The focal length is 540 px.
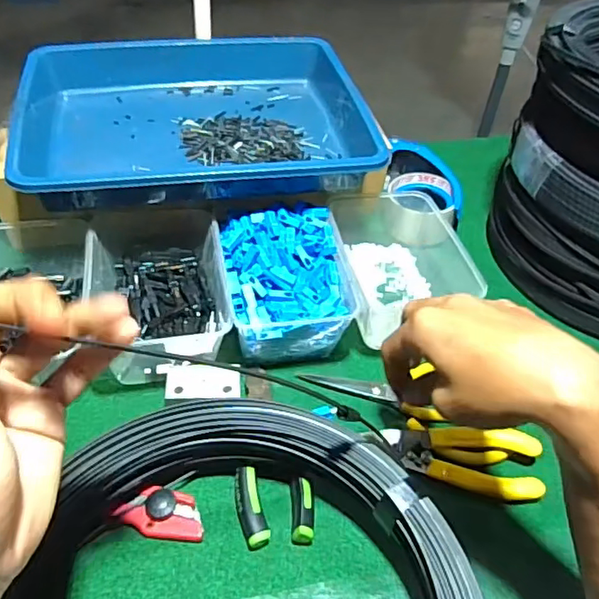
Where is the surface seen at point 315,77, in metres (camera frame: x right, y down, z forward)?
(0.020, -0.279, 0.682)

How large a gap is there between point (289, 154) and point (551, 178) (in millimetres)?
259

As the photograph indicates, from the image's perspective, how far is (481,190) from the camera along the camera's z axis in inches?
28.90

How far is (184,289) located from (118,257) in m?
0.083

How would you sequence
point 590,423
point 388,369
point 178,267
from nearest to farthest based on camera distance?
point 590,423
point 388,369
point 178,267

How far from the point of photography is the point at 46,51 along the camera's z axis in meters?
0.605

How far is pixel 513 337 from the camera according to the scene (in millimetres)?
284

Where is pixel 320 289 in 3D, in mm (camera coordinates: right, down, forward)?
(20, -10, 511)

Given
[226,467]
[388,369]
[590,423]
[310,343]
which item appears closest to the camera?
[590,423]

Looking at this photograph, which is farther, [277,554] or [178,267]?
[178,267]

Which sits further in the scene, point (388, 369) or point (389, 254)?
point (389, 254)

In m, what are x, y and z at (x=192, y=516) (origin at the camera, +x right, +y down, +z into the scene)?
(-0.078, 0.158, 0.396)

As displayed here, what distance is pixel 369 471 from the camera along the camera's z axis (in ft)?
1.197

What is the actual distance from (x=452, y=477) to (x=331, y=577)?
12.4 centimetres

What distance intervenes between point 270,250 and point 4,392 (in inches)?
12.18

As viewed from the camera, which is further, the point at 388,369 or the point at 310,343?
the point at 310,343

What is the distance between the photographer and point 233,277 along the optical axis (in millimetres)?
496

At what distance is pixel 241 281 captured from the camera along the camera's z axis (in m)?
0.497

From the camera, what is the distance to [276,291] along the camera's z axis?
511 mm

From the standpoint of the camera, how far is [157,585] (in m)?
0.367

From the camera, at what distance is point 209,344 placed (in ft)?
1.571

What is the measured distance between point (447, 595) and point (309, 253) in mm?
304
